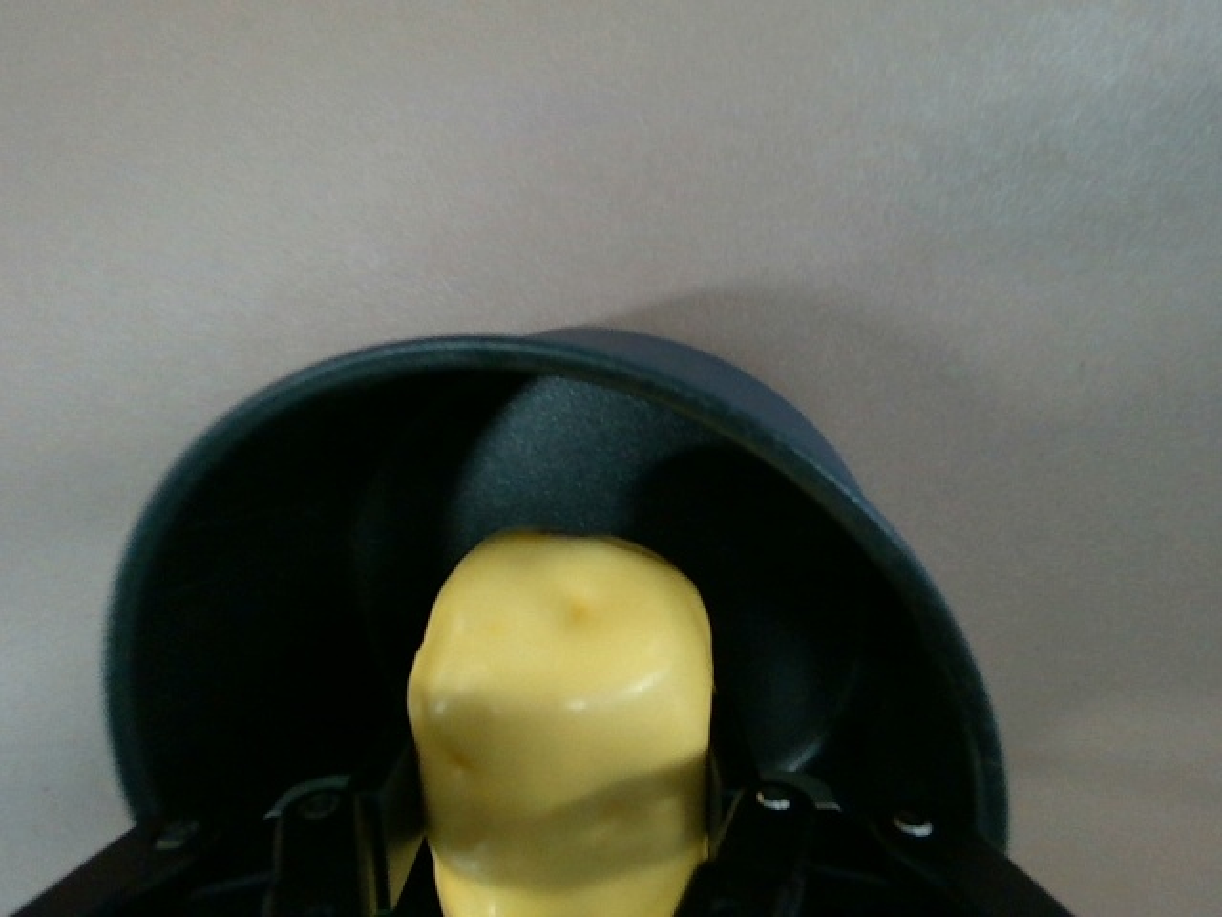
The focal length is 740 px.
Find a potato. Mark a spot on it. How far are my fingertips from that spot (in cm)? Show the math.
Where the fingertips would meet: pixel (567, 730), depth ≈ 16.4 cm
Potato: pixel (564, 734), depth ≈ 12.7 cm
Forward = object depth - fingertip depth = 12.7 - 16.4 = -3.7 cm
Right of the fingertips ≈ 0.2 cm
Down from the fingertips ≈ -1.3 cm
Distance = √(forward² + right² + down²) = √((-3.7)² + 0.2² + (-1.3)²) = 3.9 cm
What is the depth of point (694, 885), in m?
0.088
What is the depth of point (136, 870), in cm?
9.7
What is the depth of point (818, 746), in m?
0.215
